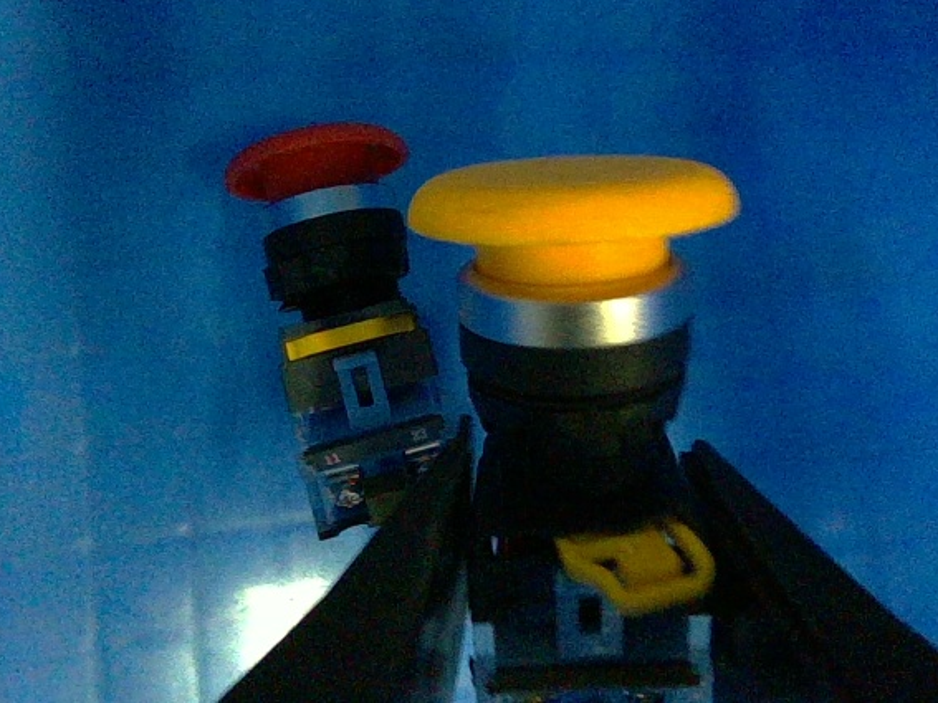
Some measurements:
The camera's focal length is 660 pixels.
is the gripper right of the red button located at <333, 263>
yes

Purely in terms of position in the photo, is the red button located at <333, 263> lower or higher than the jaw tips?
higher

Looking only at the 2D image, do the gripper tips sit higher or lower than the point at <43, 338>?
lower

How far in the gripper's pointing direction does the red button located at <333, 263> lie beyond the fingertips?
approx. 4.9 centimeters

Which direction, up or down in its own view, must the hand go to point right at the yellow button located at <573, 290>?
up

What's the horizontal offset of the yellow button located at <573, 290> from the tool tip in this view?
left by 0.2 centimeters

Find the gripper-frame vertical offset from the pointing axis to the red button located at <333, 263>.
up by 1.0 centimeters

